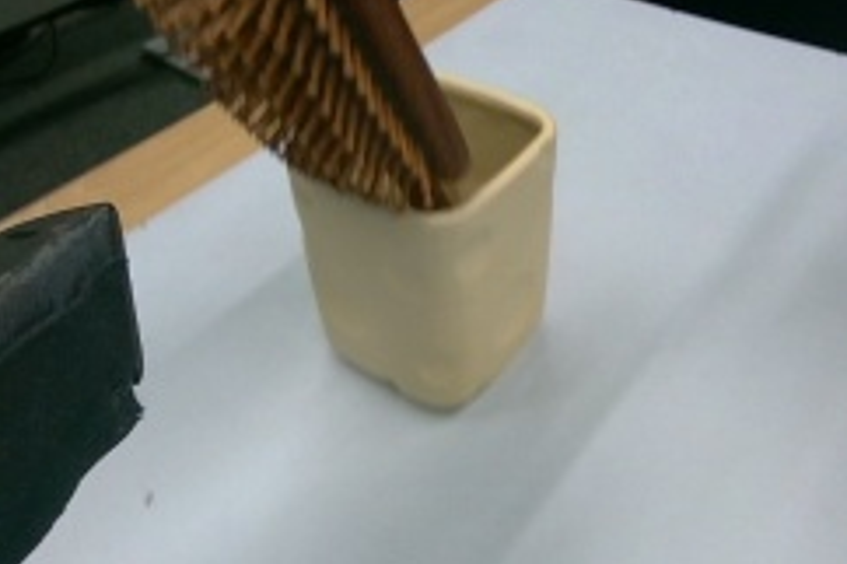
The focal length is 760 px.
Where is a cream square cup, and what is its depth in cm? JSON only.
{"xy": [425, 274], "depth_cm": 26.3}
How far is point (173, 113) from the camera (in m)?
1.70
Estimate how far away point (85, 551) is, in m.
0.28
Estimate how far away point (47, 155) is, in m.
1.59
